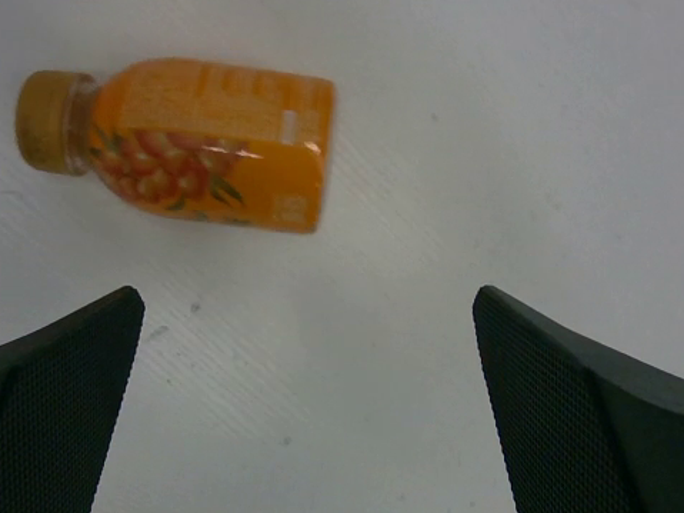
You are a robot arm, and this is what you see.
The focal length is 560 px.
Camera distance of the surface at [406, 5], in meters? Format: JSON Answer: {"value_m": 0.266}
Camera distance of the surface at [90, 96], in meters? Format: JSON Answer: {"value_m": 0.203}
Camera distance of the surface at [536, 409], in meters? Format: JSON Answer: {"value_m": 0.109}
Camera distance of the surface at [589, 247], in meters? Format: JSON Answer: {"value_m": 0.334}
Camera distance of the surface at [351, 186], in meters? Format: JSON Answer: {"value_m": 0.279}
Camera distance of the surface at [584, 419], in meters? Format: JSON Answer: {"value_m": 0.087}
